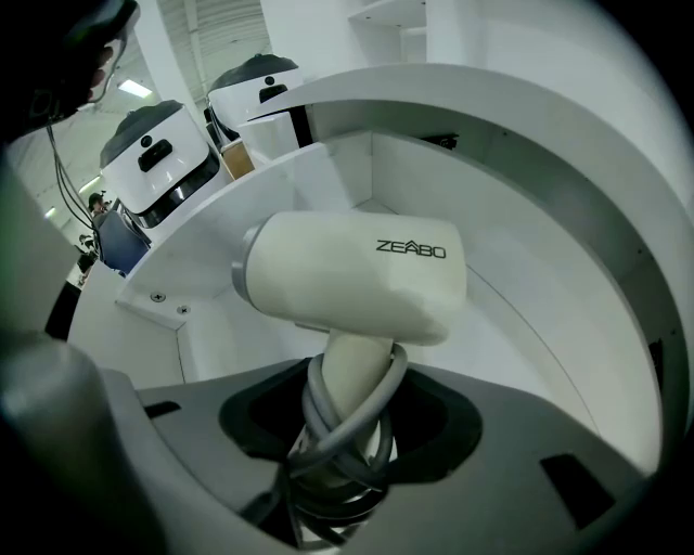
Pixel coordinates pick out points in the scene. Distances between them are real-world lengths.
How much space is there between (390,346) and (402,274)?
41mm

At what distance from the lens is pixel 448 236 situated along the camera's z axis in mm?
70

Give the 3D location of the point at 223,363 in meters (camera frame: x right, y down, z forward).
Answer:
(-0.109, 0.076, 0.113)

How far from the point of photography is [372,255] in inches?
2.82

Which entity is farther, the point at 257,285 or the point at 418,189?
the point at 418,189

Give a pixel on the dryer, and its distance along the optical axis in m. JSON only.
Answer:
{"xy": [354, 276], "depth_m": 0.072}

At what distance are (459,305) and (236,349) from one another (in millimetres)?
163

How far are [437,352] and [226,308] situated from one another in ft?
0.633

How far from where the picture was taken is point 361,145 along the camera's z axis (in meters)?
0.131

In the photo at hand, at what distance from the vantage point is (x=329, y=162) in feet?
0.420

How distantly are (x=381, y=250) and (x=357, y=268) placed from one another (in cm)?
1.3

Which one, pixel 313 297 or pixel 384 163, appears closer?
pixel 313 297

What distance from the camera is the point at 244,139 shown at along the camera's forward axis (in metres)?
0.274

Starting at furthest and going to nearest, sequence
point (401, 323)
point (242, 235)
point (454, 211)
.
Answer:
point (242, 235) → point (454, 211) → point (401, 323)

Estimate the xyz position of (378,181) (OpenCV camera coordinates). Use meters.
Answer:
(0.033, -0.102, 0.158)

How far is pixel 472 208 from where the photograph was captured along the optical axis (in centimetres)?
9.3

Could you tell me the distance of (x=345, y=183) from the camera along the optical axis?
0.498ft

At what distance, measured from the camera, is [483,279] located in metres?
0.116
